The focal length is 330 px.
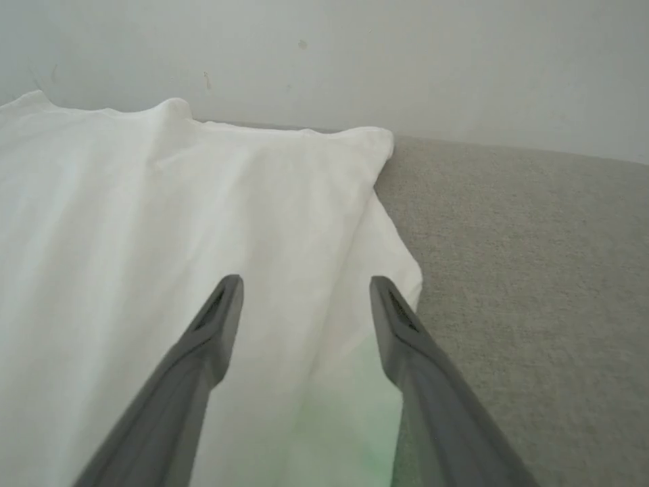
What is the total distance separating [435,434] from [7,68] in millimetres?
661

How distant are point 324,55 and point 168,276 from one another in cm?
34.6

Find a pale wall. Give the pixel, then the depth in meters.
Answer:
(485,67), 0.378 meters

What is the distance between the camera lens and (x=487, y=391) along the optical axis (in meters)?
0.122

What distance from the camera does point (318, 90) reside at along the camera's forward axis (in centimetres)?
41.4

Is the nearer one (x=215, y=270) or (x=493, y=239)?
(x=215, y=270)

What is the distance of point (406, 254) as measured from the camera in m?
0.162

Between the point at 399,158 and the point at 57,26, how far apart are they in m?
0.463

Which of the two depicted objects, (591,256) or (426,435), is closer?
(426,435)

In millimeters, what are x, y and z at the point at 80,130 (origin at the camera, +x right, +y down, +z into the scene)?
(-197, -91, 255)

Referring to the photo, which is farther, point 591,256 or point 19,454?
point 591,256

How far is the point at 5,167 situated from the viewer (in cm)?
20.0

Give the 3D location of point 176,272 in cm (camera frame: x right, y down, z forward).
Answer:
(-6.4, 1.3, 14.0)

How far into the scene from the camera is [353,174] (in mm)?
209

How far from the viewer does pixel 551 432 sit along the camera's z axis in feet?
0.373

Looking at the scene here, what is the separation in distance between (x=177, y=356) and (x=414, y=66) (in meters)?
0.408

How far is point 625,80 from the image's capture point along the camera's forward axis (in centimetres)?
36.8

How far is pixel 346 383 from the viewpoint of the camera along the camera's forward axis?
4.53 inches
